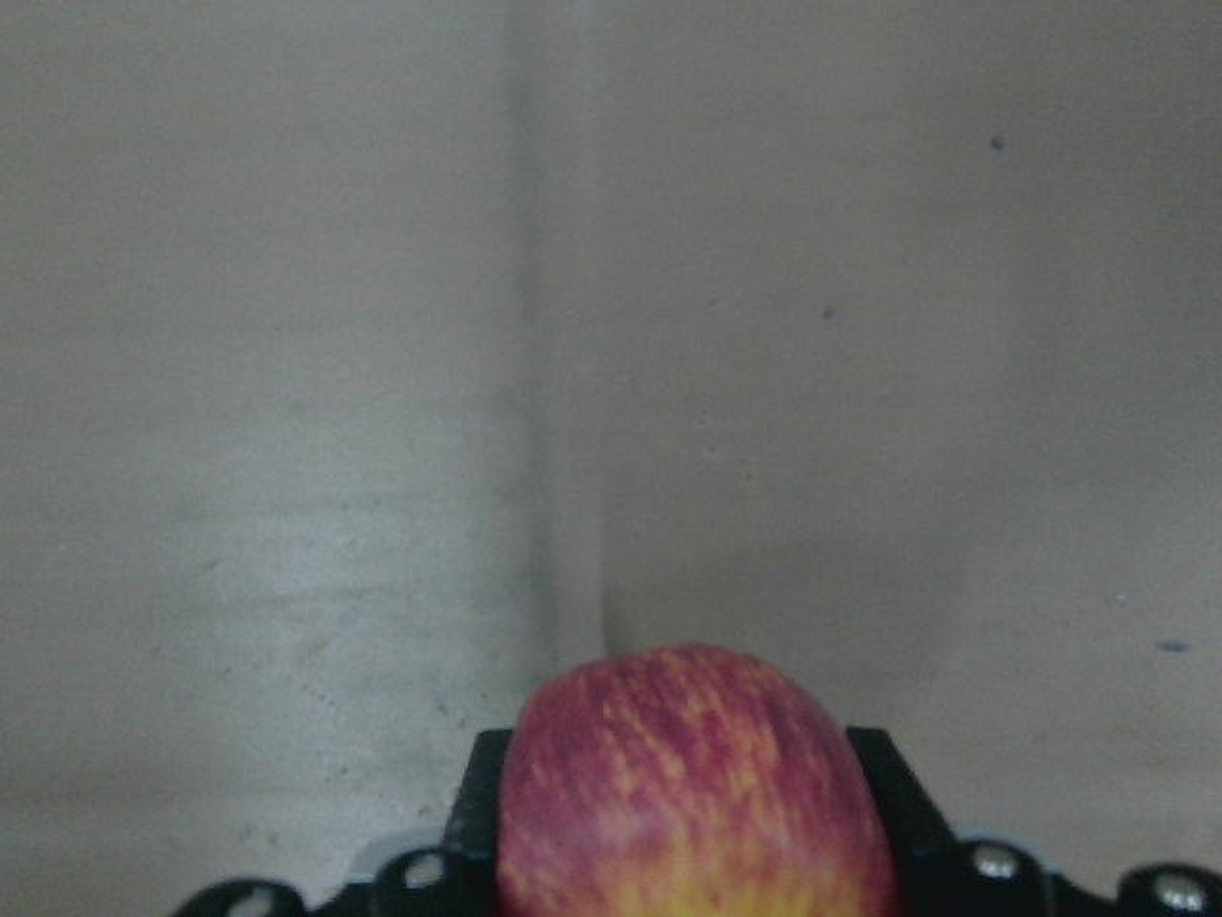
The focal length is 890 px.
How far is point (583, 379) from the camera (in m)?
0.189
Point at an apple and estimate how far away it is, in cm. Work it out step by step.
Location: (680, 784)
Opposite edges: (503, 780), (863, 780)
Apparent span = 863 - 503 = 360 px
Actual span ~ 5.2 cm
Depth = focal length * actual span / apparent span = 890 * 5.2 / 360 = 12.9 cm
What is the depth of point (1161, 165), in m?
0.181
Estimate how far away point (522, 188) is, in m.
0.187
